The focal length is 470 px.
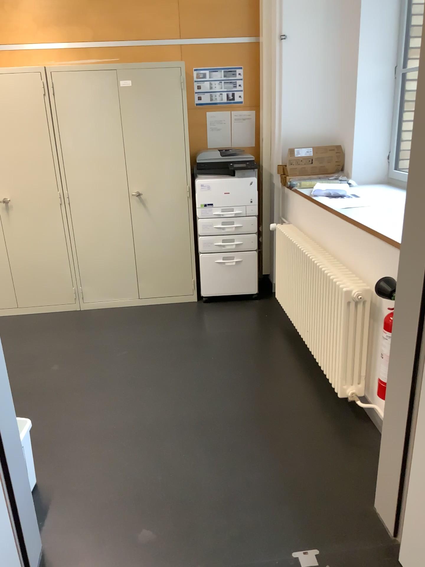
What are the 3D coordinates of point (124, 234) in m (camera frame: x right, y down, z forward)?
(-0.72, -0.35, 3.85)

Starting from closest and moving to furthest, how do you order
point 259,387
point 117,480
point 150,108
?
point 117,480, point 259,387, point 150,108

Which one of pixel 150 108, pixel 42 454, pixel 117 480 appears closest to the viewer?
pixel 117 480

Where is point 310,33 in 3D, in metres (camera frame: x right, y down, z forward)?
(0.75, -1.87, 3.60)

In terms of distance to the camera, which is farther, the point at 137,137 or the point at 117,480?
the point at 137,137

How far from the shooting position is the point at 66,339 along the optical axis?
11.4ft

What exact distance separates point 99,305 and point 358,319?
2.42 meters

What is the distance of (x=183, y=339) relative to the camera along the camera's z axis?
134 inches

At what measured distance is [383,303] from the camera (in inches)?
79.3

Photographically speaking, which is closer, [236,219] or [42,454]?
[42,454]

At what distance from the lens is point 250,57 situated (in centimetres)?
398

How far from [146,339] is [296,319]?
3.57 feet

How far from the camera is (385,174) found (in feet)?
11.9

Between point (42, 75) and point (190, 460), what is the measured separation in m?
2.84

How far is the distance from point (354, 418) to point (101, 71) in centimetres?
288

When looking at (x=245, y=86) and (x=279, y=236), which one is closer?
(x=279, y=236)

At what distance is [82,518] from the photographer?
6.16 ft

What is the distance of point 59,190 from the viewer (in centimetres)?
368

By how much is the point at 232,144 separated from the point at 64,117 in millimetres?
1448

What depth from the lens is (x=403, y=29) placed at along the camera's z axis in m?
3.40

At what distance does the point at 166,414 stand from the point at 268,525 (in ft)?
2.90

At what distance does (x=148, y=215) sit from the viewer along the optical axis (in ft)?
12.5

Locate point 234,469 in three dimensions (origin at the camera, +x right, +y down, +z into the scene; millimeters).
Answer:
(103, 859, 2107)
